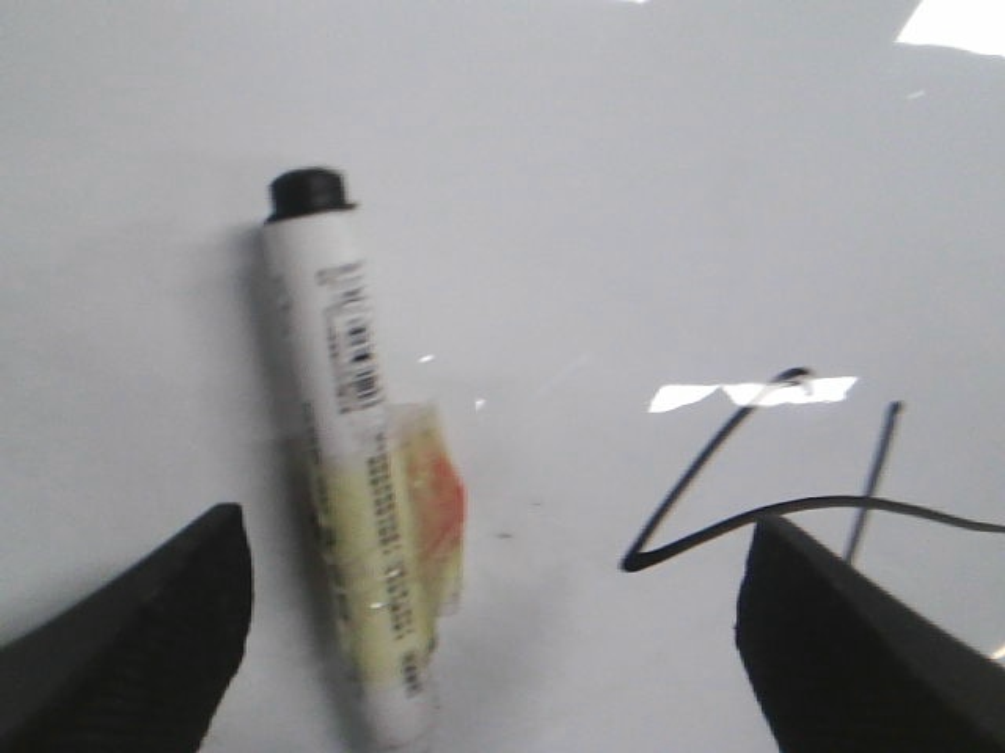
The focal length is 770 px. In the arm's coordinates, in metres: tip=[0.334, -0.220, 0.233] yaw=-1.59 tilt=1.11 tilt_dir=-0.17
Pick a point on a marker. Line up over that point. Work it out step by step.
Marker: at (368, 526)
Going straight down, the gripper lands at: (424, 667)
Gap right in the image ≈ -0.017 m
Gap up in the image ≈ 0.016 m
Image right, in the arm's axes = (cos(yaw), sin(yaw)) = (cos(-1.59), sin(-1.59)) = (-0.019, -1.000)
Image up, in the arm's axes = (-sin(yaw), cos(yaw)) = (1.000, -0.019)
Move = gap right × image right + gap up × image up = -0.017 × (-0.019, -1.000) + 0.016 × (1.000, -0.019) = (0.016, 0.017) m
New position = tip + move = (0.334, -0.220) + (0.016, 0.017) = (0.350, -0.203) m
Distance to move = √(0.016² + 0.017²) = 0.023 m
Lined up before moving (within 0.02 m)? 0.023 ≥ 0.02, so no
